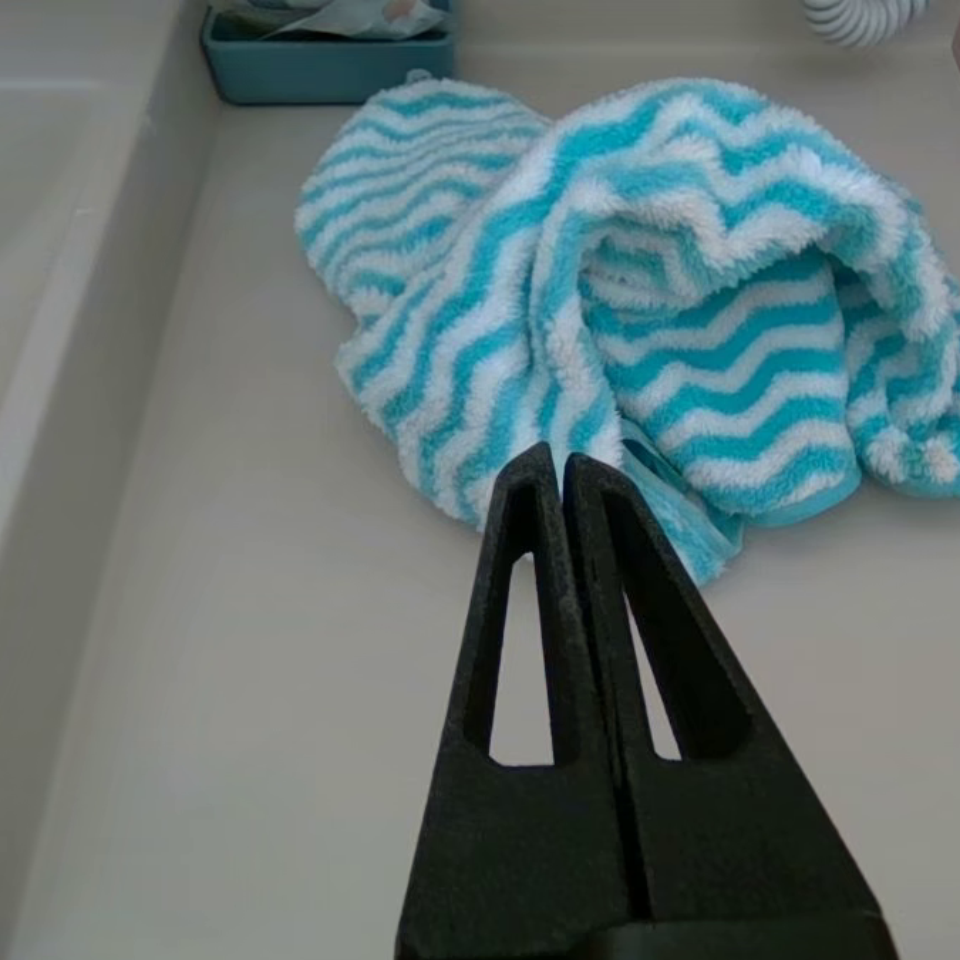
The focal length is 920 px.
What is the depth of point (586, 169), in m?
0.256
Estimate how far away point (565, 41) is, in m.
0.421
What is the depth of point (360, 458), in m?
0.330
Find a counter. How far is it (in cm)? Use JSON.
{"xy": [297, 642], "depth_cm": 29.7}
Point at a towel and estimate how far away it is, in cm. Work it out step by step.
Pixel: (669, 285)
Edge pixels: (351, 394), (923, 222)
Size in pixels = √((923 - 351)² + (394 - 222)²) = 597 px
Physical size ≈ 18.3 cm
Distance = focal length · physical size / size in pixels = 920 · 18.3 / 597 = 28.2 cm
